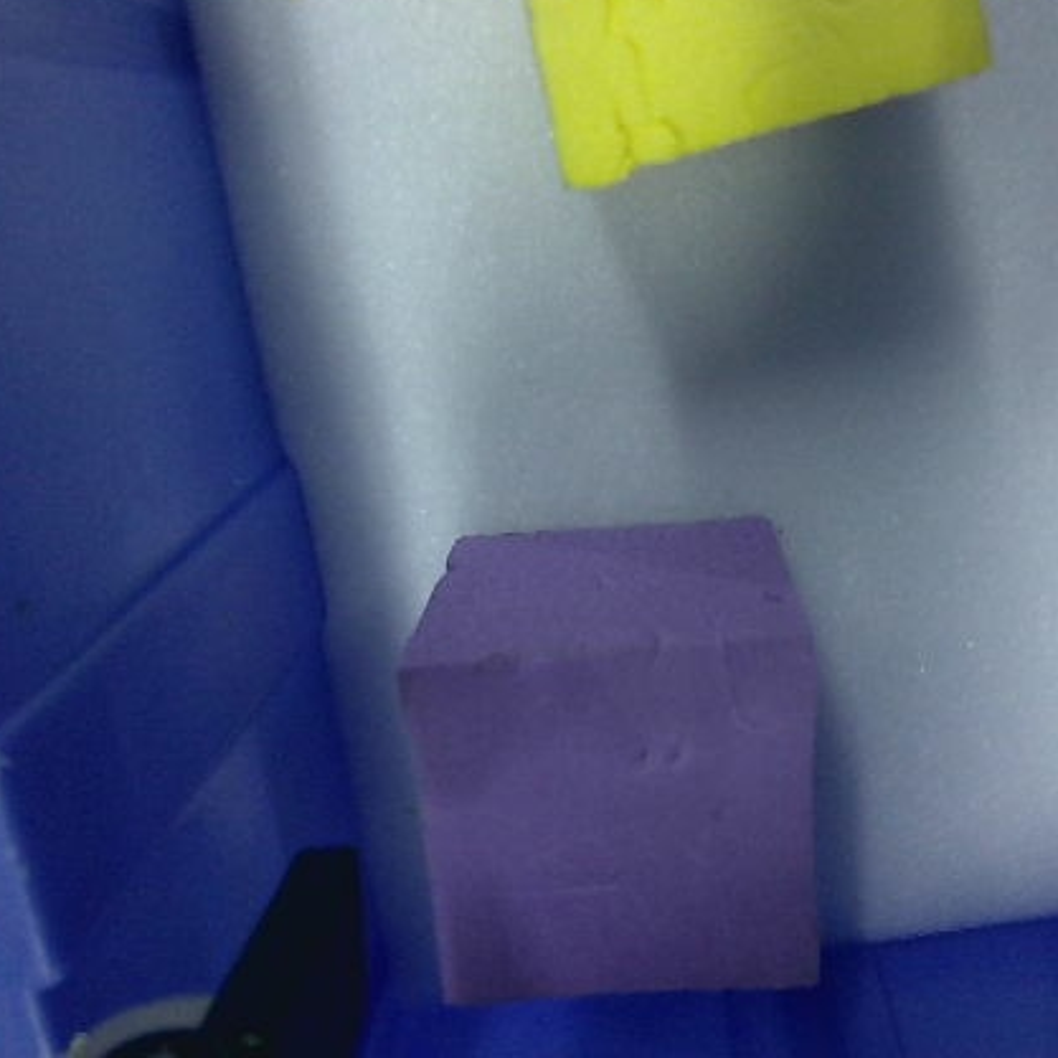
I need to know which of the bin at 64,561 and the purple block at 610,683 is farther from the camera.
the purple block
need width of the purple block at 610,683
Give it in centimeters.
5.9cm
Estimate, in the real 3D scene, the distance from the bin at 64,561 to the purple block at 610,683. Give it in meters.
0.075m
